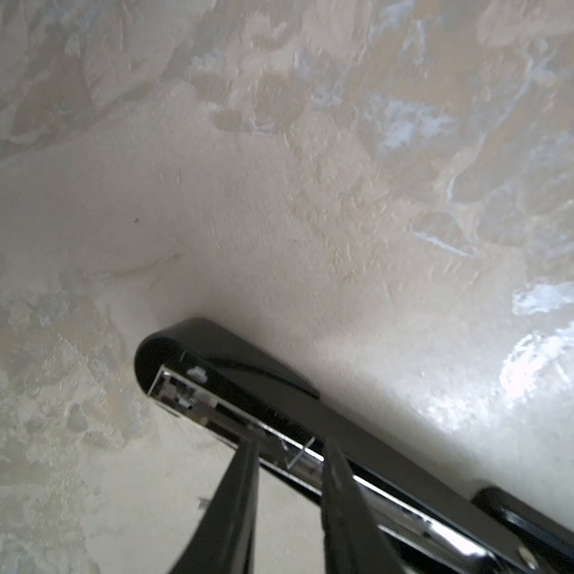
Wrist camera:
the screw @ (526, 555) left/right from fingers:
7.9cm right
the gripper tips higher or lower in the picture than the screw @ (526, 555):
higher
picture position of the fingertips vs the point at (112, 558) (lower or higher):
higher
